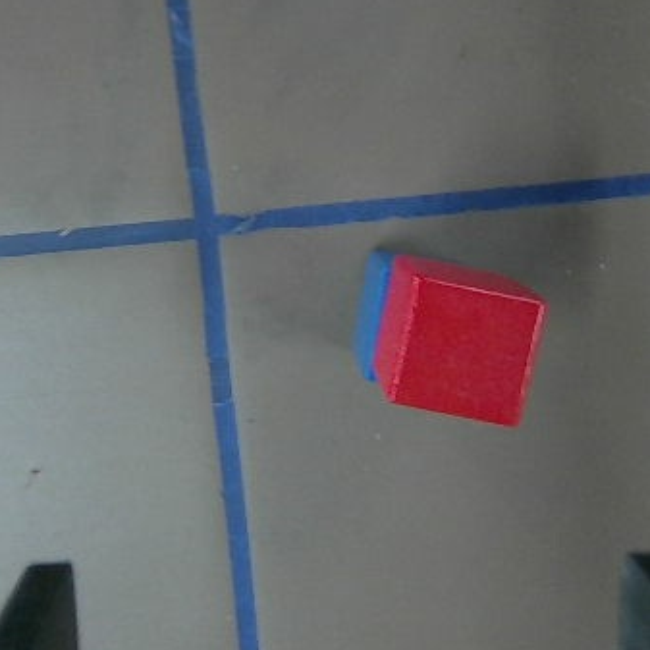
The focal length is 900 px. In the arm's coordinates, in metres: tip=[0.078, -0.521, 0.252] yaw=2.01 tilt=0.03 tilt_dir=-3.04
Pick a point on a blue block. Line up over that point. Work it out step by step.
Blue block: at (377, 278)
Spot straight below the gripper: (298, 333)
Offset right in the image: about 0.032 m
Offset up in the image: about 0.029 m
Image right, in the arm's axes = (cos(yaw), sin(yaw)) = (cos(2.01), sin(2.01)) = (-0.425, 0.905)
Image up, in the arm's axes = (-sin(yaw), cos(yaw)) = (-0.905, -0.425)
Move = offset right * image right + offset up * image up = 0.032 * (-0.425, 0.905) + 0.029 * (-0.905, -0.425) = (-0.040, 0.017) m
Goal = tip + move = (0.078, -0.521) + (-0.040, 0.017) = (0.038, -0.504) m
Length of the move = sqrt((-0.040)^2 + 0.017^2) = 0.043 m
Lined up already (within 0.02 m)? 0.043 >= 0.02, so no
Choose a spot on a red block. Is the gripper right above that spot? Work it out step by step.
Red block: at (458, 330)
Spot straight below the gripper: (298, 333)
Offset right in the image: about 0.055 m
Offset up in the image: about 0.015 m
Image right, in the arm's axes = (cos(yaw), sin(yaw)) = (cos(2.01), sin(2.01)) = (-0.425, 0.905)
Image up, in the arm's axes = (-sin(yaw), cos(yaw)) = (-0.905, -0.425)
Move = offset right * image right + offset up * image up = 0.055 * (-0.425, 0.905) + 0.015 * (-0.905, -0.425) = (-0.037, 0.043) m
Goal = tip + move = (0.078, -0.521) + (-0.037, 0.043) = (0.041, -0.478) m
Length of the move = sqrt((-0.037)^2 + 0.043^2) = 0.057 m
Lined up (within 0.02 m)? 0.057 >= 0.02, so no
